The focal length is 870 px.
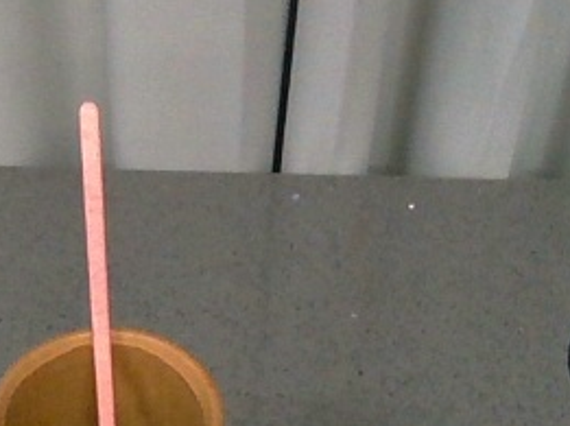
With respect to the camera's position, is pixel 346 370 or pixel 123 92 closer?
pixel 346 370

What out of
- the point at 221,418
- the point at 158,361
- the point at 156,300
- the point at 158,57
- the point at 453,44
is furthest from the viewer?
the point at 453,44

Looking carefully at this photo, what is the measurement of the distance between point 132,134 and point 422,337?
0.834 feet

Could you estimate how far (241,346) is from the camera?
19.98 inches

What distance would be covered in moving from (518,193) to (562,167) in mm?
91

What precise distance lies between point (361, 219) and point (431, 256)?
0.055 metres

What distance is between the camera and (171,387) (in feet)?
1.043

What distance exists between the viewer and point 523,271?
0.594 metres

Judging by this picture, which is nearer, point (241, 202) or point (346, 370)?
point (346, 370)

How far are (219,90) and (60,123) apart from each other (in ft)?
0.429

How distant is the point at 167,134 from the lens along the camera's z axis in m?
0.639

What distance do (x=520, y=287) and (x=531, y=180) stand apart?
0.433 ft

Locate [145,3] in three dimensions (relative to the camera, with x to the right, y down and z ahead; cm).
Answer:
(-9.4, -14.2, 57.6)

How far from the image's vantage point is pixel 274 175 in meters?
0.655

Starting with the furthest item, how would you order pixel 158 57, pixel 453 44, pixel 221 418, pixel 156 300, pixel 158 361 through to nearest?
pixel 453 44 > pixel 158 57 > pixel 156 300 > pixel 158 361 > pixel 221 418

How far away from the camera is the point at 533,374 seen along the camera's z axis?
20.30 inches

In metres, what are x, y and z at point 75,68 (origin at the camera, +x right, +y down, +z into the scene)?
(-0.156, -0.108, 0.632)

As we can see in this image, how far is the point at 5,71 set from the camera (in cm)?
59.8

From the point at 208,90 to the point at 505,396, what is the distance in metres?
0.274

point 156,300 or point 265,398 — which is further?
point 156,300

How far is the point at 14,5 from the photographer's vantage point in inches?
22.54

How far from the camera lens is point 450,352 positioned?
20.56 inches

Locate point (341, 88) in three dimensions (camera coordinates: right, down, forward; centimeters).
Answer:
(3.9, -8.8, 62.3)
